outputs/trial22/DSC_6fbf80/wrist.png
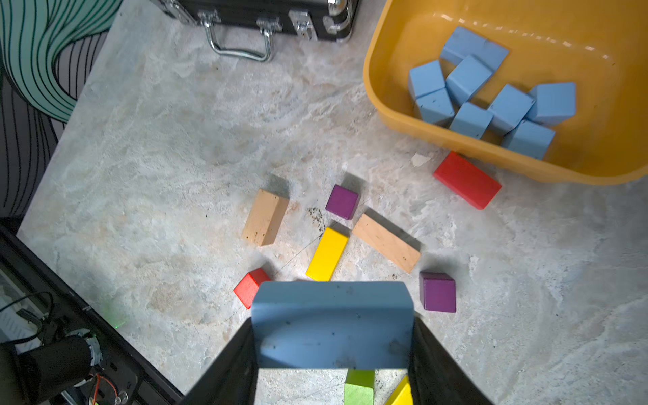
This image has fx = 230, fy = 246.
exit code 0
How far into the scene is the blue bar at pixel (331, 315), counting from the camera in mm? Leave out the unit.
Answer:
81
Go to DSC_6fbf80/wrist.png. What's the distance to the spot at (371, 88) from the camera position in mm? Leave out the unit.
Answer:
219
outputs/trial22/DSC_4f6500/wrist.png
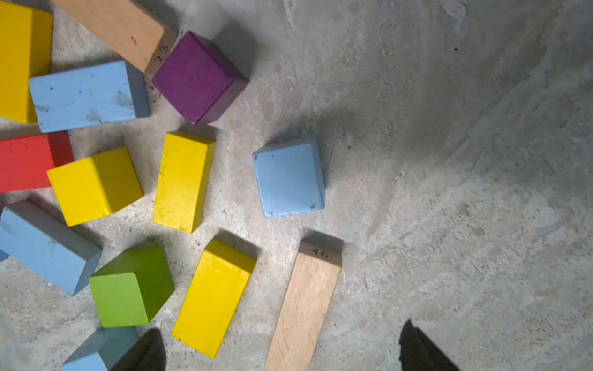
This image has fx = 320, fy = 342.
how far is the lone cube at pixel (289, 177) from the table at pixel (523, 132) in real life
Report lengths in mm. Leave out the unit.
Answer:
119
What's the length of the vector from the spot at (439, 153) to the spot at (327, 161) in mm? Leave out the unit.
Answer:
57
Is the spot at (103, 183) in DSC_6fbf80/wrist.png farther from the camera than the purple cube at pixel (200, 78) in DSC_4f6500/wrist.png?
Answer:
Yes.
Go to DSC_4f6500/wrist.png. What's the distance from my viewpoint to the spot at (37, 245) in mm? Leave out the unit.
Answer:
187
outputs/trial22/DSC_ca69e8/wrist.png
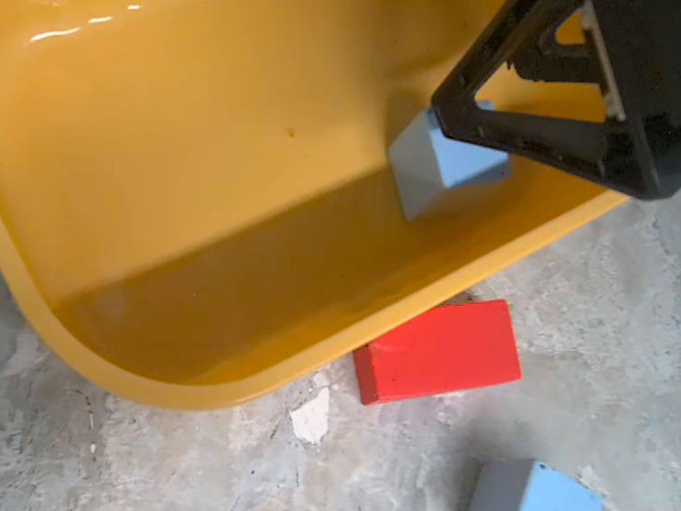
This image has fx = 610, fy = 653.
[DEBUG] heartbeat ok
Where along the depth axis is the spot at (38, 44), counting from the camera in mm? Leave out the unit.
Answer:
226
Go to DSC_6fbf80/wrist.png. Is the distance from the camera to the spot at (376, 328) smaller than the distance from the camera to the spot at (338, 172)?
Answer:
Yes.
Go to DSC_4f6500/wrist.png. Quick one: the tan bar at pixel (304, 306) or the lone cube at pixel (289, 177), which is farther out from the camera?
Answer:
tan bar
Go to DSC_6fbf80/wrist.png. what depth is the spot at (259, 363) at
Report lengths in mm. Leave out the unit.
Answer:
87
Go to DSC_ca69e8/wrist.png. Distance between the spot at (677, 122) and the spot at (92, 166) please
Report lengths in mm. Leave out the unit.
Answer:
176
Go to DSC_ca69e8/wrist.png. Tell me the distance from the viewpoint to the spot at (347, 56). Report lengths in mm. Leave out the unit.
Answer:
279
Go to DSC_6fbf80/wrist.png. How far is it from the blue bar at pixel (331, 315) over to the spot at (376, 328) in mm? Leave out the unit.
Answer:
17
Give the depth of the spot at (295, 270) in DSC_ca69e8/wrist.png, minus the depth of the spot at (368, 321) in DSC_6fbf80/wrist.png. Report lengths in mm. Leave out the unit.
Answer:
156
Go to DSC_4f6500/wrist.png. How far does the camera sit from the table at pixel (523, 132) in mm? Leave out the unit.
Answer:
164
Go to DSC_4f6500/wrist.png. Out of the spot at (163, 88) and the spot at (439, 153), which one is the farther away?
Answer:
spot at (439, 153)
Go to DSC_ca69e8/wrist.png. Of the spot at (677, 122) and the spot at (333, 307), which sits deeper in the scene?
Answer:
spot at (333, 307)
